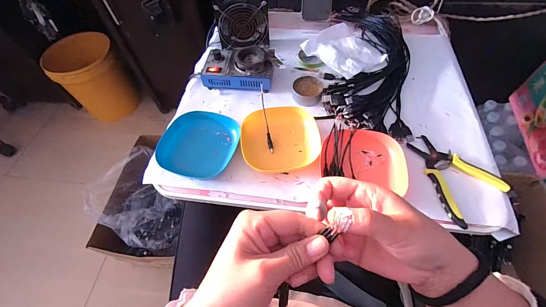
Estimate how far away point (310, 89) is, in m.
0.539
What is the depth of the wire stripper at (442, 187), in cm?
43.9
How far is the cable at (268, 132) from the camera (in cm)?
52.0
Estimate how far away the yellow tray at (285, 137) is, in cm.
49.0
